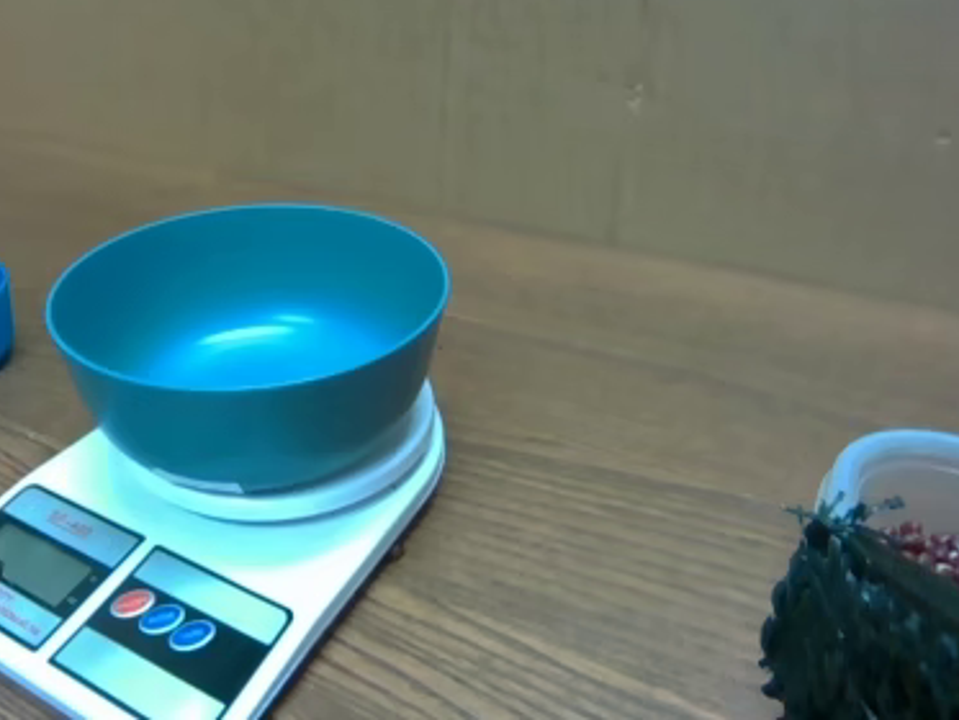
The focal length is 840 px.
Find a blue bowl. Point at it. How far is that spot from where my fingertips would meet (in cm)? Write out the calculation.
Where the fingertips would meet: at (385, 560), depth ≈ 9.5 cm
Blue bowl: at (245, 320), depth ≈ 43.2 cm
Forward = object depth - fingertip depth = 43.2 - 9.5 = 33.7 cm
Right of the fingertips ≈ -7.3 cm
Down from the fingertips ≈ 0.0 cm
Straight-line distance = √(forward² + right² + down²) = √(33.7² + (-7.3)² + 0.0²) = 34.5 cm
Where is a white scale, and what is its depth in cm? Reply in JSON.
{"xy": [170, 595], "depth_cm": 30.7}
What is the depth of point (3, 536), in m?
0.336
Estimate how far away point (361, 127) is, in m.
0.714
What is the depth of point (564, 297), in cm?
56.5
